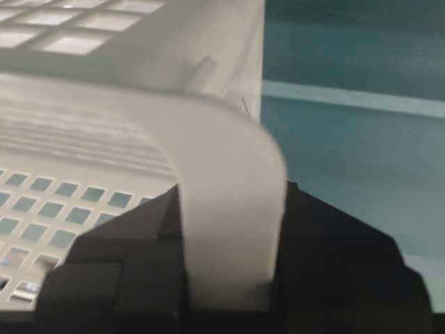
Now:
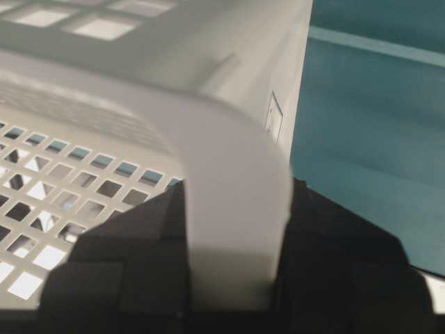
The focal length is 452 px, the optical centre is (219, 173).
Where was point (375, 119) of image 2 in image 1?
[312, 181]
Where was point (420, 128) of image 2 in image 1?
[372, 187]
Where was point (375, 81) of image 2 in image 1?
[302, 135]
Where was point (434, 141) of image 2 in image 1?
[394, 201]
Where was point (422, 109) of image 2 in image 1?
[371, 164]
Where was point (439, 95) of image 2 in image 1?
[392, 146]
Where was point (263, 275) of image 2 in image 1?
moved
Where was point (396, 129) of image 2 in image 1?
[342, 191]
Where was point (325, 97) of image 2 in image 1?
hidden
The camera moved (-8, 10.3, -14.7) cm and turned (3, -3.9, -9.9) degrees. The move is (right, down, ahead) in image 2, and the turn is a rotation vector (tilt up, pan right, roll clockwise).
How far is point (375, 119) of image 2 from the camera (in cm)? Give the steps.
Same point in image 1: (312, 181)
Lens distortion: small
With the camera's turn undone = (312, 181) rotated by (-3, 3.9, 9.9) degrees = (340, 224)
Shift in y = 224 - 119 = 105 px
Pixels from centre = 224 - 173 = 51 px
Depth = (focal length * move down - pixels from centre * move ahead) / shift = (452 * 10.3 - 51 * (-14.7)) / 105 = (4655.6 - (-749.7)) / 105 = 5405.3 / 105 = 51.5 cm
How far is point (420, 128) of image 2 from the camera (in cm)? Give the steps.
Same point in image 1: (372, 187)
Lens distortion: small
With the camera's turn undone = (372, 187) rotated by (-3, 3.9, 9.9) degrees = (401, 241)
Shift in y = 241 - 128 = 113 px
Pixels from centre = 241 - 173 = 68 px
Depth = (focal length * move down - pixels from centre * move ahead) / shift = (452 * 10.3 - 68 * (-14.7)) / 113 = (4655.6 - (-999.6)) / 113 = 5655.2 / 113 = 50.0 cm
